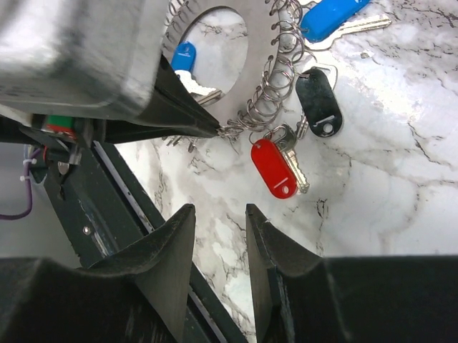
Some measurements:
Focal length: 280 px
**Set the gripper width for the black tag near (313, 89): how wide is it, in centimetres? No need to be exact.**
2 centimetres

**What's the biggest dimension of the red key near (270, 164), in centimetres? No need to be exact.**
5 centimetres

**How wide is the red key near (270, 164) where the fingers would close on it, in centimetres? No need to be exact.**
2 centimetres

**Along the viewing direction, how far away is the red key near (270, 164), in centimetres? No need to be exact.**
21 centimetres

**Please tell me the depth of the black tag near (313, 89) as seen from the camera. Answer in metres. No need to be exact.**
0.19 metres

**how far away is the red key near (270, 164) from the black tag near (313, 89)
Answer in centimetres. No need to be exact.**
6 centimetres

